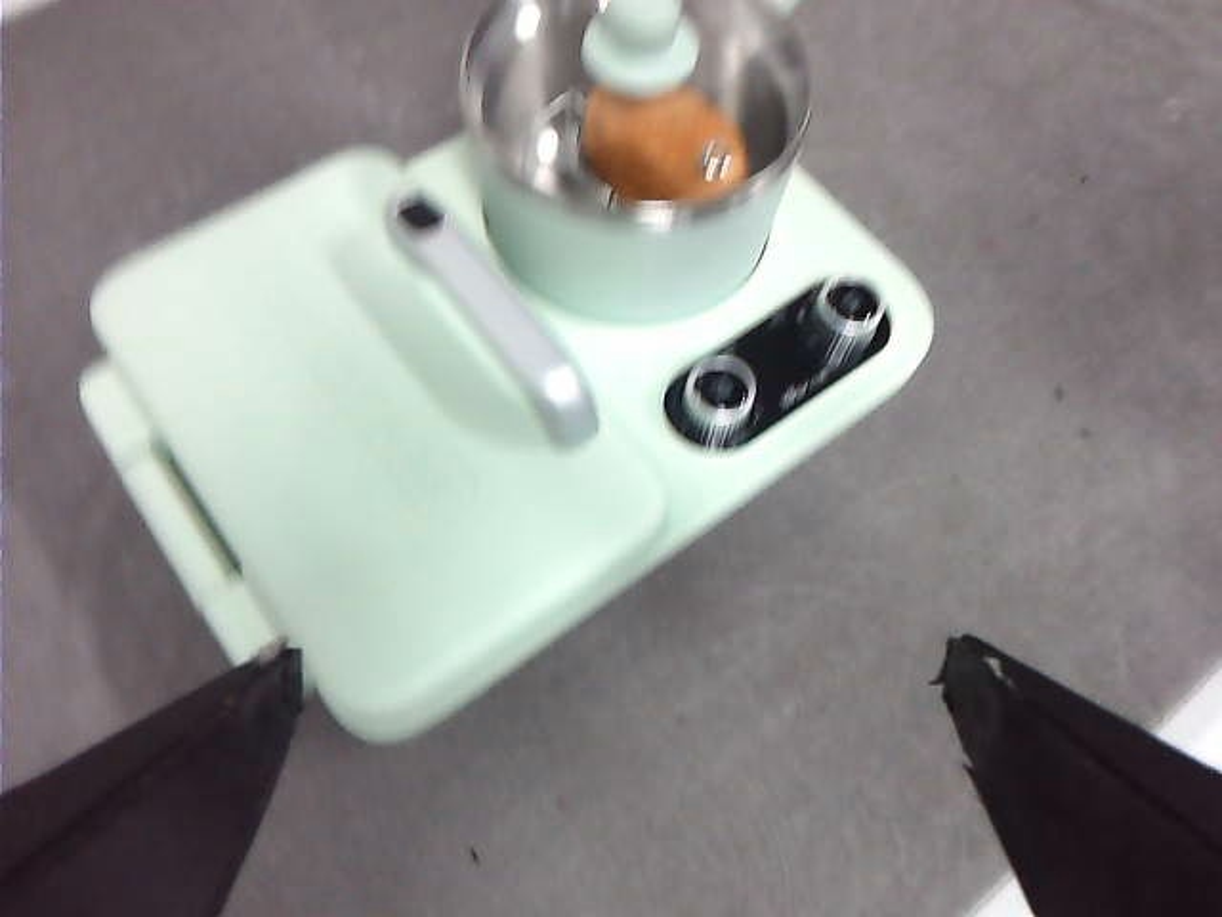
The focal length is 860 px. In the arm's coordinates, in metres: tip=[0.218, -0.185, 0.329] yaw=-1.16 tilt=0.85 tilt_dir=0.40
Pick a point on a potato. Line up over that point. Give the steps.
Potato: at (659, 144)
Spot straight below the gripper: (621, 844)
Offset right in the picture ≈ 0.018 m
Offset up in the picture ≈ 0.271 m
Picture right, in the arm's axes = (cos(yaw), sin(yaw)) = (cos(-1.16), sin(-1.16)) = (0.399, -0.917)
Picture up, in the arm's axes = (-sin(yaw), cos(yaw)) = (0.917, 0.399)
Move = offset right × picture right + offset up × picture up = 0.018 × (0.399, -0.917) + 0.271 × (0.917, 0.399) = (0.256, 0.092) m
Target = tip + move = (0.218, -0.185) + (0.256, 0.092) = (0.474, -0.093) m
Distance to move = √(0.256² + 0.092²) = 0.272 m
Lined up already (within 0.02 m)? 0.272 ≥ 0.02, so no
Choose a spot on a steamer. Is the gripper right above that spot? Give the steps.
Steamer: at (621, 268)
Spot straight below the gripper: (621, 844)
Offset right in the picture ≈ 0.001 m
Offset up in the picture ≈ 0.228 m
Picture right, in the arm's axes = (cos(yaw), sin(yaw)) = (cos(-1.16), sin(-1.16)) = (0.399, -0.917)
Picture up, in the arm's axes = (-sin(yaw), cos(yaw)) = (0.917, 0.399)
Move = offset right × picture right + offset up × picture up = 0.001 × (0.399, -0.917) + 0.228 × (0.917, 0.399) = (0.209, 0.090) m
Target = tip + move = (0.218, -0.185) + (0.209, 0.090) = (0.427, -0.095) m
Distance to move = √(0.209² + 0.090²) = 0.228 m
Lined up (within 0.02 m)? 0.228 ≥ 0.02, so no
